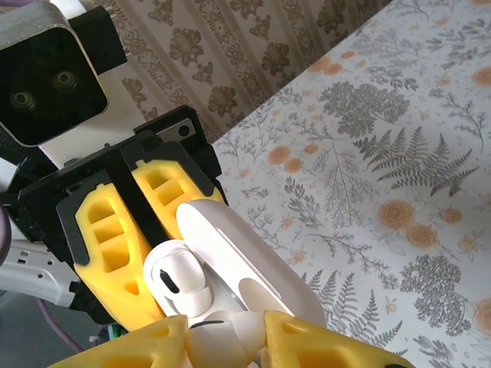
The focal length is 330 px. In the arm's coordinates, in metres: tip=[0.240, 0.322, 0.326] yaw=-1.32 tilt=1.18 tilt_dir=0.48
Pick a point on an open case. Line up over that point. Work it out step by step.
Open case: pixel (243, 256)
Going straight down, the gripper lands at: (225, 330)
Gap right in the picture: about 0.012 m
Gap up in the picture: about 0.014 m
Picture right, in the arm's axes = (cos(yaw), sin(yaw)) = (cos(-1.32), sin(-1.32)) = (0.248, -0.969)
Picture up, in the arm's axes = (-sin(yaw), cos(yaw)) = (0.969, 0.248)
Move = gap right * picture right + gap up * picture up = 0.012 * (0.248, -0.969) + 0.014 * (0.969, 0.248) = (0.017, -0.008) m
Target = tip + move = (0.240, 0.322) + (0.017, -0.008) = (0.257, 0.314) m
Distance to move = sqrt(0.017^2 + (-0.008)^2) = 0.019 m
Lined up already (within 0.02 m)? 0.019 < 0.02, so yes
